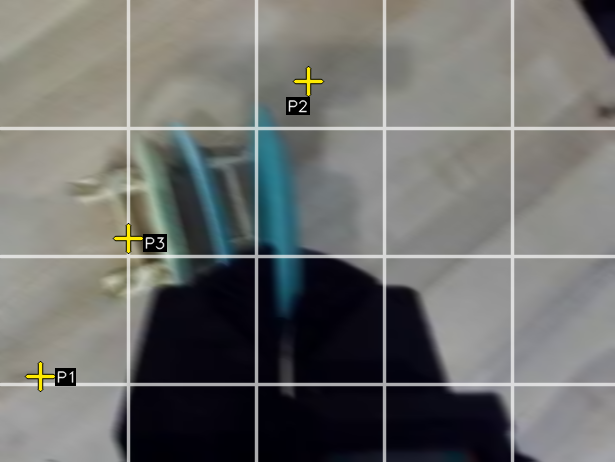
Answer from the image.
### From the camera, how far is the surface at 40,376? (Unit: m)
0.324

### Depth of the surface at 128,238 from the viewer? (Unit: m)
0.326

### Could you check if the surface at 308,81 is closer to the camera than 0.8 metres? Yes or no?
yes

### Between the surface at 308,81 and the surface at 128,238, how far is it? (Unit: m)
0.174

